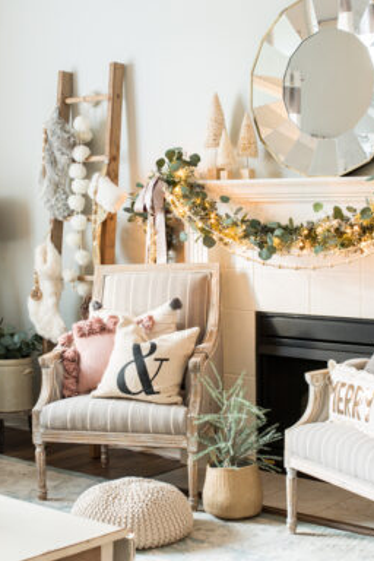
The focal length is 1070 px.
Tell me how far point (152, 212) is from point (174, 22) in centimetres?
93

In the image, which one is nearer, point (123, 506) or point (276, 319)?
point (123, 506)

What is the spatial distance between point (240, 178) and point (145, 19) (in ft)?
3.28

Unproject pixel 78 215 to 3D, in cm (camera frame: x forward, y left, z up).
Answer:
(546, 56, 33)

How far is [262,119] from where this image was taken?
4820 mm

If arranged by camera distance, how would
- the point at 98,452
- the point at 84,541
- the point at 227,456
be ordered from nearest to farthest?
the point at 84,541 < the point at 227,456 < the point at 98,452

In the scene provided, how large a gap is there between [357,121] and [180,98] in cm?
101

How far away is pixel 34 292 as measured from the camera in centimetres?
554

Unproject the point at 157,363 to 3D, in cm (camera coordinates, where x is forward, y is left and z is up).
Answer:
(451, 13, -35)

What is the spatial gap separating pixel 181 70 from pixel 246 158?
1.90 ft

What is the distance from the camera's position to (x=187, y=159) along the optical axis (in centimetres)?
504

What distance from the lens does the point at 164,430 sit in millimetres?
4384

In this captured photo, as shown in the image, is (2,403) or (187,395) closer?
(187,395)

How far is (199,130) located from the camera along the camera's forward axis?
511cm

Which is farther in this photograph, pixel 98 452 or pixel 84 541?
pixel 98 452

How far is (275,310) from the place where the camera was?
4.87 metres

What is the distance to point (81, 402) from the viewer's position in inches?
178

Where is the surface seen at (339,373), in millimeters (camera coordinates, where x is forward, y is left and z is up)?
(3962, -560, -342)

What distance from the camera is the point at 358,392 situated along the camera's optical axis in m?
3.81

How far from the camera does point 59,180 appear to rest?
18.1 feet

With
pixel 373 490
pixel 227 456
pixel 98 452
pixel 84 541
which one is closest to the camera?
pixel 84 541

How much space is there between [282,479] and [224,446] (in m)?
0.71

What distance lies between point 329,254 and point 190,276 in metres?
0.68
